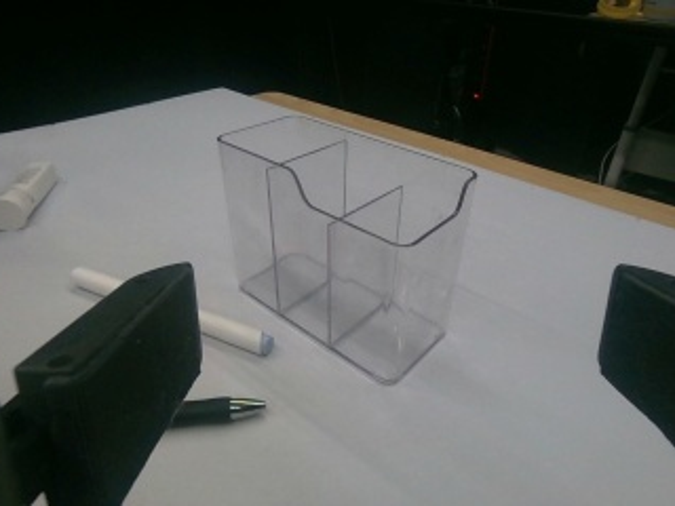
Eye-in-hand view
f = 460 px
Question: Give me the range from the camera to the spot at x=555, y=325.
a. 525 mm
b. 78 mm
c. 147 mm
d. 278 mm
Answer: d.

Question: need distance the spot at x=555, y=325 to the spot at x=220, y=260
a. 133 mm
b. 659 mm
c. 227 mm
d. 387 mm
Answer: c.

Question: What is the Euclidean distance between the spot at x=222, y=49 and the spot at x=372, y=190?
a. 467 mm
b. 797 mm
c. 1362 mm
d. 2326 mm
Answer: b.

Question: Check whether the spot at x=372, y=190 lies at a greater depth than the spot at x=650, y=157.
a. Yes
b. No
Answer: b.

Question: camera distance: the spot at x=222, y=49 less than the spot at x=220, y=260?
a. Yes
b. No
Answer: b.

